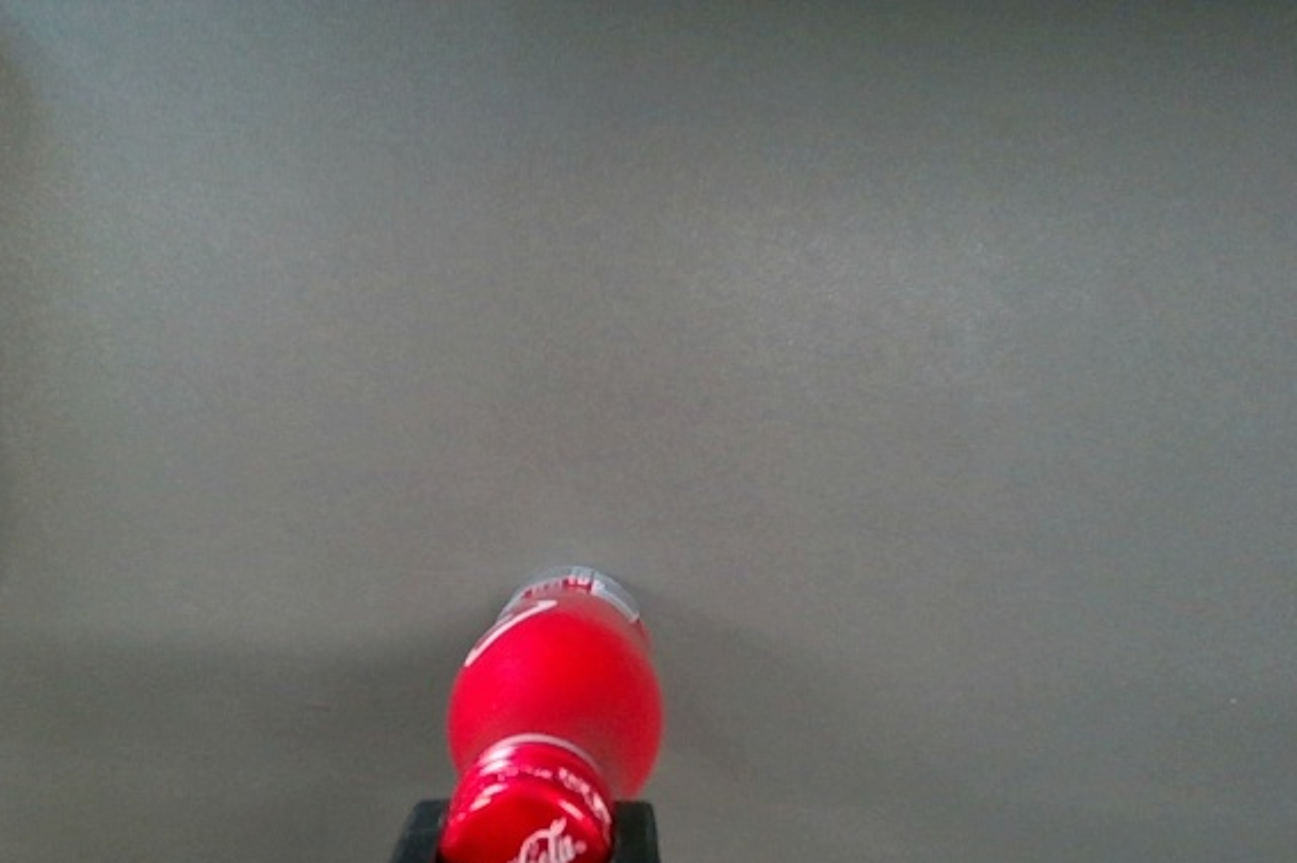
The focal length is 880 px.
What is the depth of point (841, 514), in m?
0.307
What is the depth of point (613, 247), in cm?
30.0
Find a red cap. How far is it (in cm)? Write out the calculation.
Pixel: (528, 823)
Edge pixels: (441, 837), (610, 837)
Apparent size = 610 - 441 = 169 px
True size ≈ 2.6 cm
Depth = focal length * true size / apparent size = 880 * 2.6 / 169 = 13.5 cm
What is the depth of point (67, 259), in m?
0.303
